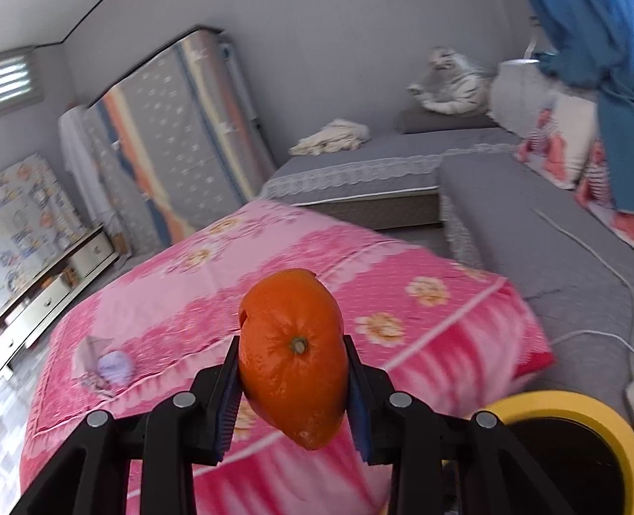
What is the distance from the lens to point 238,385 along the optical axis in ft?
0.298

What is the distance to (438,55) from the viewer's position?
1499 millimetres

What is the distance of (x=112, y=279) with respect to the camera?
230.7cm

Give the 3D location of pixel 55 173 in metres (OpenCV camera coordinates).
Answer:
(-2.700, -0.929, 2.095)

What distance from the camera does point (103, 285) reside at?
7.431ft

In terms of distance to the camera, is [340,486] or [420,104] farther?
[420,104]

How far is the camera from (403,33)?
1.674 metres

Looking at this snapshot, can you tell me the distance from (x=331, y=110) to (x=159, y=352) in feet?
7.248

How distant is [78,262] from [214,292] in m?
2.809

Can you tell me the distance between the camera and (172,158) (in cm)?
203.2

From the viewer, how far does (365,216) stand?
4.938 feet

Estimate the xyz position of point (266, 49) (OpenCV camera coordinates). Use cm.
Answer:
(-36.9, -166.6, 192.5)

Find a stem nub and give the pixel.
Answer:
(299, 344)

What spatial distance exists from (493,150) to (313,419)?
1.476 metres

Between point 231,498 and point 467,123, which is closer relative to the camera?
point 231,498

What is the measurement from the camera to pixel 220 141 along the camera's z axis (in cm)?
190.8

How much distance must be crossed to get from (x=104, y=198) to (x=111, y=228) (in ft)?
1.098
